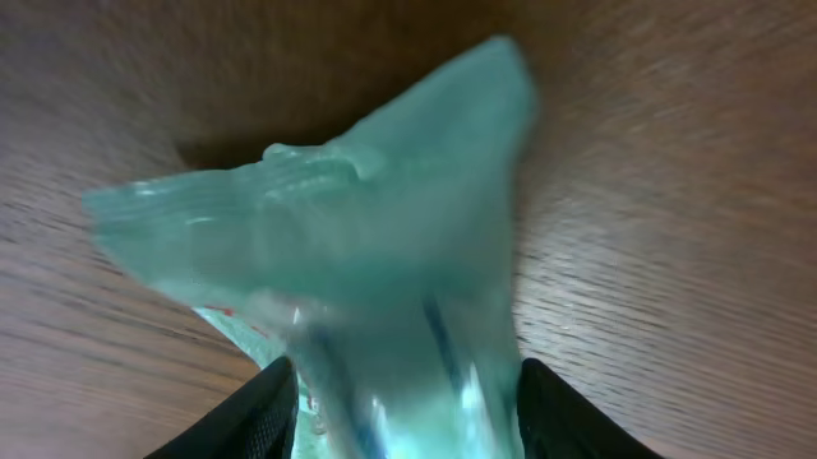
In the pointing direction, the distance still to close between the jaws and the green packet seen at x=329, y=247 is 0.9 cm.
The up/down offset of the green packet seen at x=329, y=247 from the tool axis, in the gripper's frame, is 2.9 cm up.
Measured sideways from the fingers, the position of the green packet seen at x=329, y=247 is 1.6 cm left.
